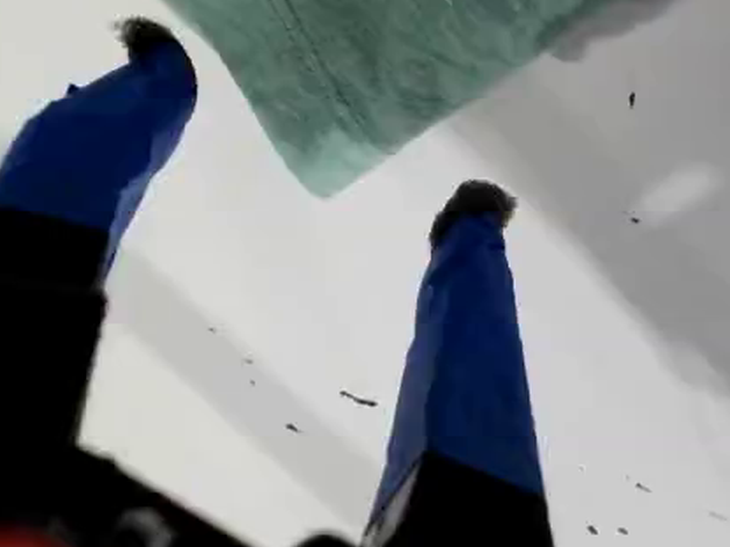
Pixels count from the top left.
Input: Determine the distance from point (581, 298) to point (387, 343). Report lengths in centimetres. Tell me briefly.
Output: Point (581, 298) and point (387, 343) sit about 5.8 centimetres from each other.
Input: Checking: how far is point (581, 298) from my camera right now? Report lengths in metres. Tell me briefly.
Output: The camera is separated from point (581, 298) by 0.199 metres.
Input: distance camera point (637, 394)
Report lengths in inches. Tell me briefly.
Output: Point (637, 394) lies at roughly 8.4 inches from the camera.
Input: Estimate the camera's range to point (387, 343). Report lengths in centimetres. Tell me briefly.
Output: Point (387, 343) sits 23.5 centimetres from the camera.
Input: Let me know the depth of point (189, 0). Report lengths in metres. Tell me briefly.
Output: Measured from the camera, point (189, 0) is 0.181 metres away.
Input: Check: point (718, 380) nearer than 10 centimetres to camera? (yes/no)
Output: no
